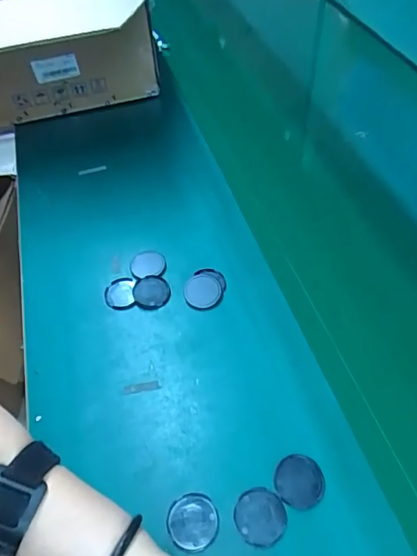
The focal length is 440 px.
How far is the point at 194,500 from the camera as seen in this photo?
44.7cm

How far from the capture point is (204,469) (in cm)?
47.0

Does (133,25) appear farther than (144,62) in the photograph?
No

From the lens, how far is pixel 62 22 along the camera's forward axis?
0.811 m

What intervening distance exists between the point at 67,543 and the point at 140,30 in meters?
0.838

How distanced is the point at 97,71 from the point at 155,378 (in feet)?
2.222

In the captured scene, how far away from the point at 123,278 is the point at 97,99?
0.462m

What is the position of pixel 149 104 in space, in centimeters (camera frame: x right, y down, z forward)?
(-12.6, -37.0, 93.0)

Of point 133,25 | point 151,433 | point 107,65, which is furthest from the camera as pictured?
point 107,65

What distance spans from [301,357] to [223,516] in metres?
0.211

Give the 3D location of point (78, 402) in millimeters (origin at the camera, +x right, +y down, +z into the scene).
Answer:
(-155, 149, 523)

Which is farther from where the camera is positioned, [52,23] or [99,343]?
[52,23]

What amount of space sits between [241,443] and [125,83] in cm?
79.0

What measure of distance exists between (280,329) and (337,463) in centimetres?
17.7

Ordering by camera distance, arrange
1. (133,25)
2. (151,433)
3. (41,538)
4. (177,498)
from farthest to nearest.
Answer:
1. (133,25)
2. (151,433)
3. (177,498)
4. (41,538)

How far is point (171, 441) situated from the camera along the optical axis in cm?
48.6

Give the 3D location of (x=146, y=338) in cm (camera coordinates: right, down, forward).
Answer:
(-8.1, 7.9, 56.9)

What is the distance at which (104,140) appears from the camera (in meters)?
0.880

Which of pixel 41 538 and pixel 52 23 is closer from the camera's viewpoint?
pixel 41 538

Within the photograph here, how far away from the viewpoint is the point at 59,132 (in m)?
0.886

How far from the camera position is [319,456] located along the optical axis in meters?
0.485

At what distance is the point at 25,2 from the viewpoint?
743 mm

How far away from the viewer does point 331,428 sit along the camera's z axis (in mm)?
494
